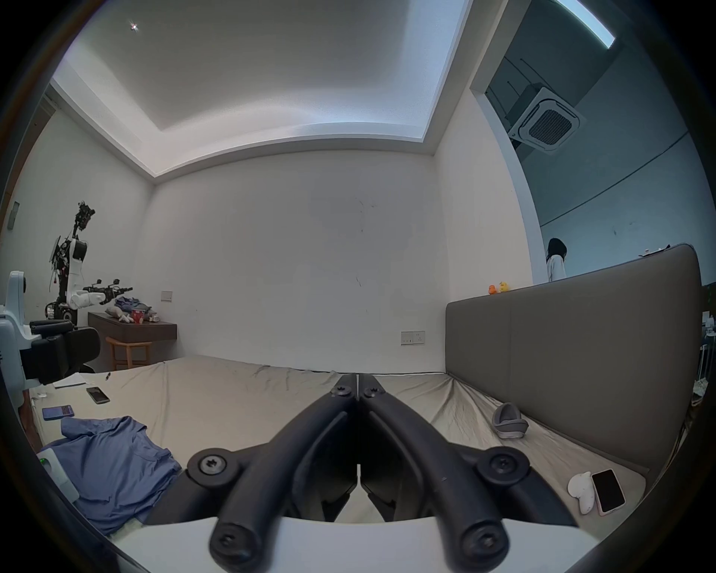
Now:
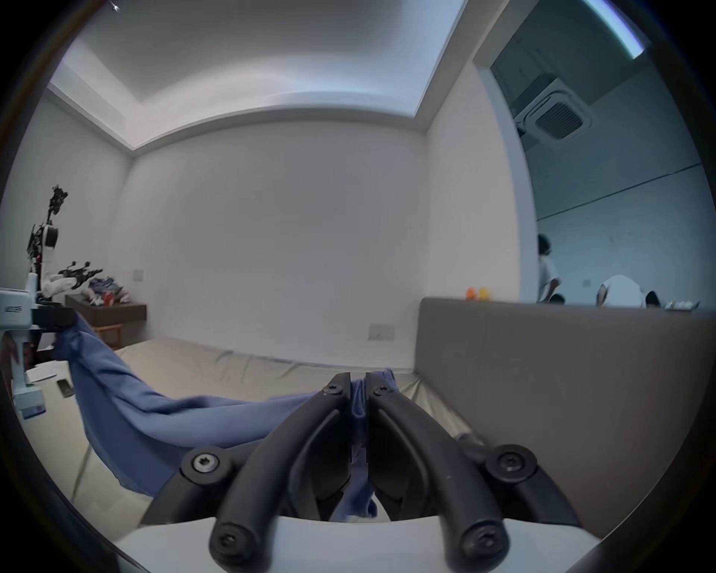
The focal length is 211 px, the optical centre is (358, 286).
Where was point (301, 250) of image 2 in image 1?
[332, 268]
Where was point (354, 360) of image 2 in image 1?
[389, 365]
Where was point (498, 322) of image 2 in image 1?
[518, 306]
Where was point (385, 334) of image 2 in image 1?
[415, 339]
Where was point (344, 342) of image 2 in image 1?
[379, 349]
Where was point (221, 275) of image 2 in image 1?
[256, 294]
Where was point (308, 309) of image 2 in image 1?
[343, 321]
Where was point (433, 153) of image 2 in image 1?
[442, 172]
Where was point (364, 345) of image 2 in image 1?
[397, 351]
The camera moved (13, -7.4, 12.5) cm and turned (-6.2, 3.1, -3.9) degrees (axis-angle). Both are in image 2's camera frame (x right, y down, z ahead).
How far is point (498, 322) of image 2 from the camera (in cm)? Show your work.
Same point in image 1: (518, 306)
Lens distortion: too large to triangulate
Depth ≈ 58.5 cm
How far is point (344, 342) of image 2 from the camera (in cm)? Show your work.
Same point in image 1: (379, 349)
Lens distortion: small
Without the rotation = (379, 349) rotated by (6.2, -3.1, 3.9) degrees = (364, 326)
Shift in x = 364 - 344 = 20 px
Pixels from centre = 364 - 358 = 6 px
Depth = (focal length · move right - pixels from centre · move ahead) / shift = (211 · 13 - 6 · 12.5) / 20 = (2743 - 75) / 20 = 2668 / 20 = 133.4 cm
